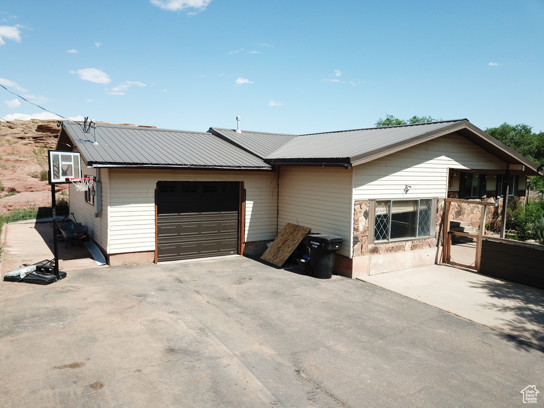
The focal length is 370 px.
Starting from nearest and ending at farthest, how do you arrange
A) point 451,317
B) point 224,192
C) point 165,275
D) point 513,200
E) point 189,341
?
point 189,341
point 451,317
point 165,275
point 224,192
point 513,200

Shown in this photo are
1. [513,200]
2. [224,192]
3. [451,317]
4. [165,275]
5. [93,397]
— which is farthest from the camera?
[513,200]

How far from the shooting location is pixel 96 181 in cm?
1121

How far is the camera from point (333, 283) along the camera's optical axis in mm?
9984

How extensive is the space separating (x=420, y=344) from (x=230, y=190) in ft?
25.9

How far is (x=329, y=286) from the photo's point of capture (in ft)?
32.0

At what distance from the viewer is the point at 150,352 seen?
5.76m

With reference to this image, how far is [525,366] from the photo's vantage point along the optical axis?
5.87 m

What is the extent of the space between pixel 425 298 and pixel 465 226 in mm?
5456

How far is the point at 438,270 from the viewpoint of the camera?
11.5m

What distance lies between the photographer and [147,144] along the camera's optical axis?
12.3m

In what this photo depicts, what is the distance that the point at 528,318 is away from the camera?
7746 mm

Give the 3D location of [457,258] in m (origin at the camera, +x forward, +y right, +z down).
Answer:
(12.51, 6.29, 1.86)

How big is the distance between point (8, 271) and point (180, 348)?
6.63 meters

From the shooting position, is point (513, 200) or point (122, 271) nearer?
point (122, 271)

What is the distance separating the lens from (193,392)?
4.79m

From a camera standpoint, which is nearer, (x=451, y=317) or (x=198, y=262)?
(x=451, y=317)

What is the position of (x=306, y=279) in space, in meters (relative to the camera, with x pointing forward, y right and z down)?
(10.26, 0.97, 2.10)

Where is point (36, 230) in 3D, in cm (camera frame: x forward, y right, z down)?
(1658, -1055, 118)

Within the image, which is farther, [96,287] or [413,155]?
[413,155]

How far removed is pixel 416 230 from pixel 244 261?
5.57 meters

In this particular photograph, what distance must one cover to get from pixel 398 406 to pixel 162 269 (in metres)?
7.79

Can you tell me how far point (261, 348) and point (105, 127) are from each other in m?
10.9
